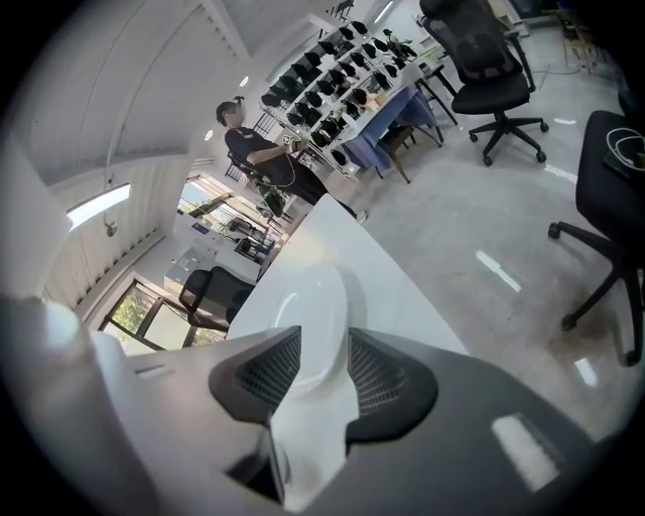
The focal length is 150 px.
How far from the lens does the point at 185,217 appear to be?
10.864 feet

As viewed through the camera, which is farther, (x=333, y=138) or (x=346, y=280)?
(x=333, y=138)

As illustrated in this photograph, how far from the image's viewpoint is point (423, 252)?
861 millimetres

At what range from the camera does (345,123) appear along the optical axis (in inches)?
65.88

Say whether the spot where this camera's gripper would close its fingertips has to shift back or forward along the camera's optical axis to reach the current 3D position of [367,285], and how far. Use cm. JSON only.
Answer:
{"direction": "forward", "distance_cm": 2.0}

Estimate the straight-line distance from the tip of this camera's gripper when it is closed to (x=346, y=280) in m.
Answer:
0.059

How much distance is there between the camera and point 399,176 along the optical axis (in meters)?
1.428

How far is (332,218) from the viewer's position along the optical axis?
0.262 m

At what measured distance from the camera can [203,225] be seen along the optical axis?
142.38 inches

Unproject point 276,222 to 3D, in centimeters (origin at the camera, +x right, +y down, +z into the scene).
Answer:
(-122.2, -79.7, 362.9)

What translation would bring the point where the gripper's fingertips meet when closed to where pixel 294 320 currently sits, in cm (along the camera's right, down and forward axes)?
(-3.4, 3.4, 8.1)

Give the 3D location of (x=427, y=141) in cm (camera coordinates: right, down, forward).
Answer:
(114.5, -127.1, 128.8)

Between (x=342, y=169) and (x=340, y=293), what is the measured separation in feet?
9.058

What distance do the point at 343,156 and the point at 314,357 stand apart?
7.650ft

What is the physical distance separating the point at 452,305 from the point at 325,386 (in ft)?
2.601

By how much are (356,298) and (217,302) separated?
1301 mm

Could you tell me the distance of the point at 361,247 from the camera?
15.8 centimetres

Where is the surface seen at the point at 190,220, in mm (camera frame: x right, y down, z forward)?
(-3785, -957, 3393)

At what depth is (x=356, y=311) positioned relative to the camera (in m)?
0.121

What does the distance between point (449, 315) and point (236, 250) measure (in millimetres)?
4300

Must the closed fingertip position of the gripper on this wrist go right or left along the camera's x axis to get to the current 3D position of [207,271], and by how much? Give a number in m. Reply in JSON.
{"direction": "left", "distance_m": 0.965}

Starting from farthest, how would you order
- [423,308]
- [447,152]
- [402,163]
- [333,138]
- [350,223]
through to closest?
[333,138] → [402,163] → [447,152] → [350,223] → [423,308]

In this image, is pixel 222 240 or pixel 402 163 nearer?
pixel 402 163

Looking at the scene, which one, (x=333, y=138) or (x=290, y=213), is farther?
(x=290, y=213)

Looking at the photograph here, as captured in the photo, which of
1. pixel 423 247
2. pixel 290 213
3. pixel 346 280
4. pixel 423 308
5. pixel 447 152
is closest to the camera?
pixel 423 308

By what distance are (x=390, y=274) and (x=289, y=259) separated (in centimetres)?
25.9

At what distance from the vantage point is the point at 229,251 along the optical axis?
3237 mm
